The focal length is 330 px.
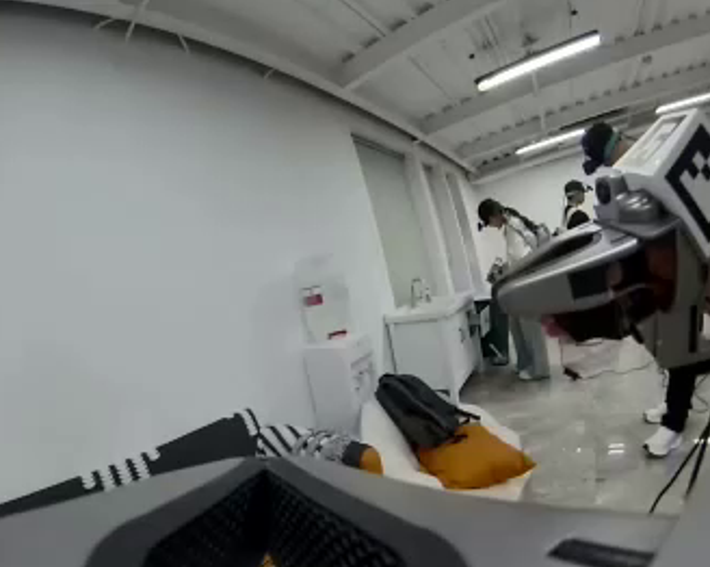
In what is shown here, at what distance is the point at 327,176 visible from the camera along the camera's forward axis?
236.6 cm

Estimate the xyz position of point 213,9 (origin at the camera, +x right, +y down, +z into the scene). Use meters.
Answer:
(-0.687, -1.617, 1.457)

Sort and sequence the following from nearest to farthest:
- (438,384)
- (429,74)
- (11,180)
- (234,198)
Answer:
(11,180), (234,198), (438,384), (429,74)

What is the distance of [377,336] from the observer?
249.9 cm

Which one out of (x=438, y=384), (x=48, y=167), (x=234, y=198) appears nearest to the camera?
(x=48, y=167)

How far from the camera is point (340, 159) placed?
8.484ft

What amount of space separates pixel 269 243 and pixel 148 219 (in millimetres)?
694

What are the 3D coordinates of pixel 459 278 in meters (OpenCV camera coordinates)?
(1.499, -0.079, 4.853)

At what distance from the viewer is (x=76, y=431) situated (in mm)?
776

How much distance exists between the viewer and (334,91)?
2.50 m

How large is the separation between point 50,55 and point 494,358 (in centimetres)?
407.5

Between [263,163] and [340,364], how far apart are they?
3.995 ft

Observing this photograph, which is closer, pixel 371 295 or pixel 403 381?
pixel 403 381

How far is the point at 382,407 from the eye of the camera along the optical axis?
158.4 cm

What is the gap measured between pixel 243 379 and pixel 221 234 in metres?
0.71

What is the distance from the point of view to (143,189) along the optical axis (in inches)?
45.62

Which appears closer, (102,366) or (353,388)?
(102,366)

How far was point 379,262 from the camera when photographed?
9.019 feet

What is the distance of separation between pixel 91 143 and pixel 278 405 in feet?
4.99

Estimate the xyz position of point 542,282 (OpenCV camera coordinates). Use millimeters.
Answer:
(129, -1, 226)

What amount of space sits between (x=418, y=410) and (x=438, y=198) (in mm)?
3898

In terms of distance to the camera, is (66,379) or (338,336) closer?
(66,379)

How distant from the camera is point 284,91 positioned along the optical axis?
217.7cm
